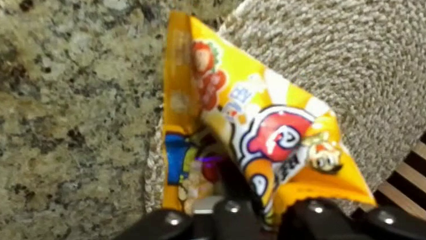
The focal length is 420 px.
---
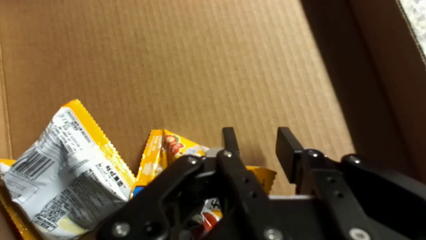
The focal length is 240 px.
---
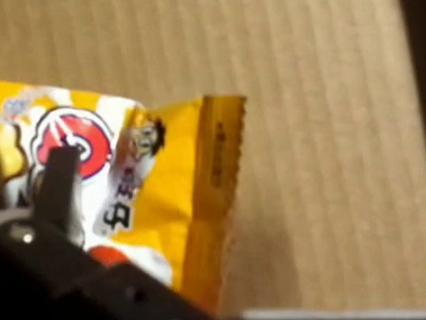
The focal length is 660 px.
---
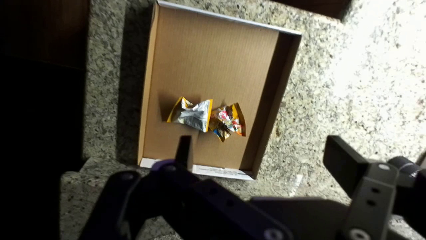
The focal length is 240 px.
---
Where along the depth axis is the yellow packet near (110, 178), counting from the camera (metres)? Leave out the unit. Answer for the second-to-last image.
0.180
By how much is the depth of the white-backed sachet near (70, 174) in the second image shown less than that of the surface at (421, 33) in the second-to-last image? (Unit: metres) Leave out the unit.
0.032
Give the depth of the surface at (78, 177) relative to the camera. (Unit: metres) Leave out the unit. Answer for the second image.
0.176
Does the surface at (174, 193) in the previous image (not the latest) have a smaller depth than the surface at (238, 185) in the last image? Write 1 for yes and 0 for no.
1
